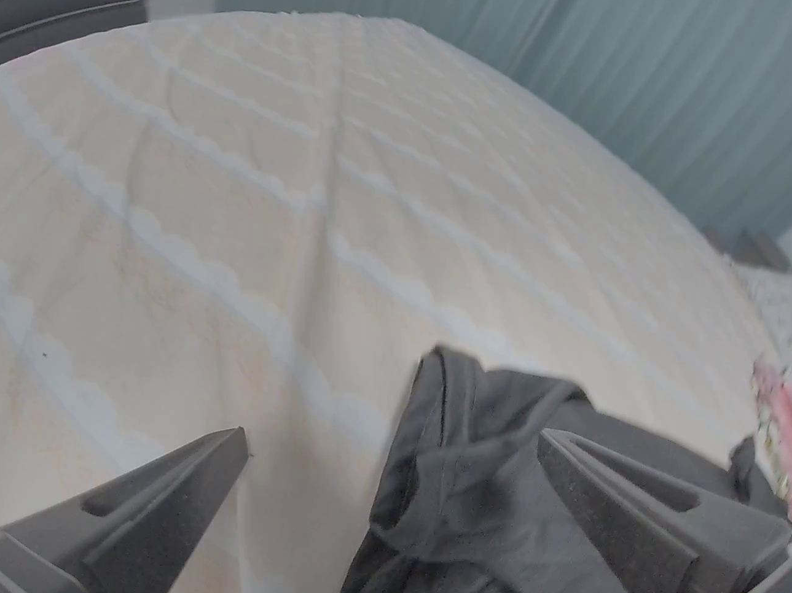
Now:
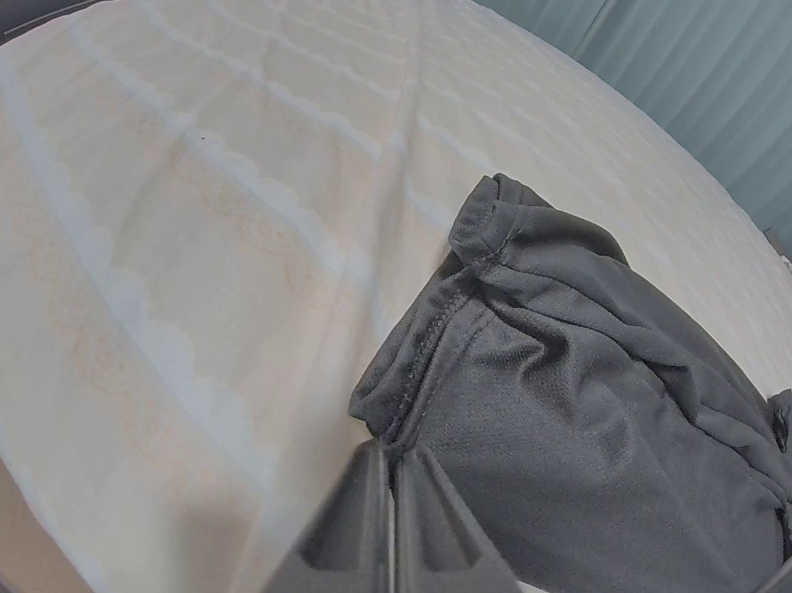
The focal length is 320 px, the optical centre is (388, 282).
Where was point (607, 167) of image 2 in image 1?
[559, 235]
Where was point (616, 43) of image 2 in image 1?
[550, 57]
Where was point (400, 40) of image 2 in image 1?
[316, 92]
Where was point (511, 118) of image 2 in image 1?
[450, 197]
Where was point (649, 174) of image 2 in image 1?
[599, 221]
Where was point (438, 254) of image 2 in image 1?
[364, 500]
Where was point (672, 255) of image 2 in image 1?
[631, 334]
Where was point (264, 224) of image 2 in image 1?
hidden
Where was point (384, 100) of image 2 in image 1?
[288, 212]
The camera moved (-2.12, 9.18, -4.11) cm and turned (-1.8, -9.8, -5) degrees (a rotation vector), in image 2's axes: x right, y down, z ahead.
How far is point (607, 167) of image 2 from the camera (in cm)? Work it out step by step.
Match in image 1: (559, 235)
Lens distortion: too large to triangulate
Depth by eye: about 31.2 cm
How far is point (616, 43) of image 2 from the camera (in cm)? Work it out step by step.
Match in image 1: (550, 57)
Lens distortion: too large to triangulate
Depth by eye: about 94.0 cm
